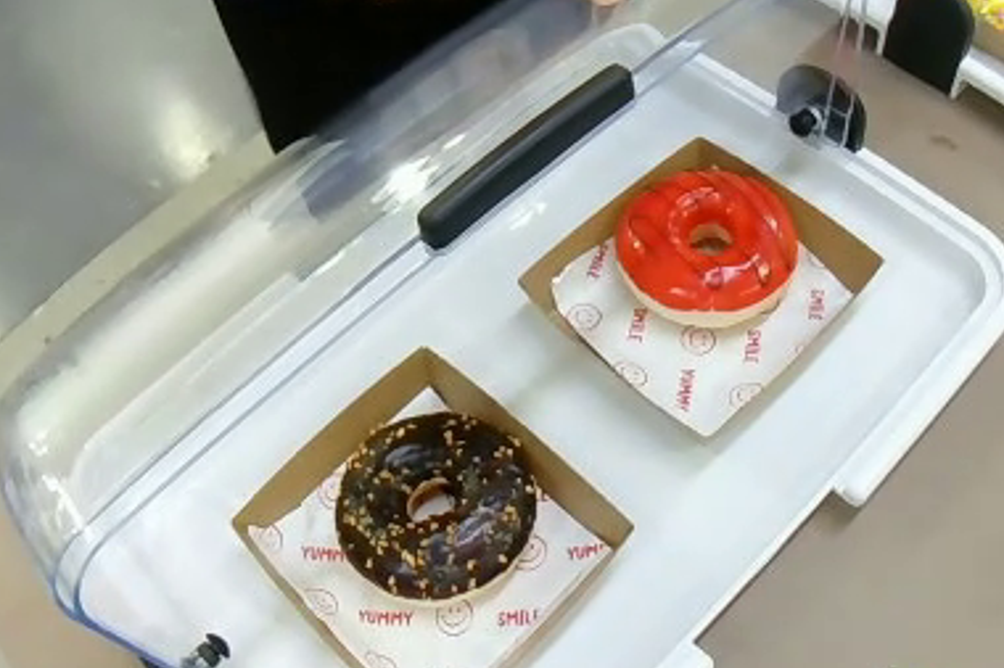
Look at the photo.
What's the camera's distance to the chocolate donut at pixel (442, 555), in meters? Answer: approx. 0.414 meters
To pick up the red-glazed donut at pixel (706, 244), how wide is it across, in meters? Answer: approx. 0.092 meters
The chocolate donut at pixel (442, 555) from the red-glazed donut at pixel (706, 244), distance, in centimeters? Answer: approx. 22.1 centimeters
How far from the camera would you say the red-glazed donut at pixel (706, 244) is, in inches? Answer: approx. 19.9 inches
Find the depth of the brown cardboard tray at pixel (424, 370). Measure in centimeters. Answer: approx. 46.6 centimeters
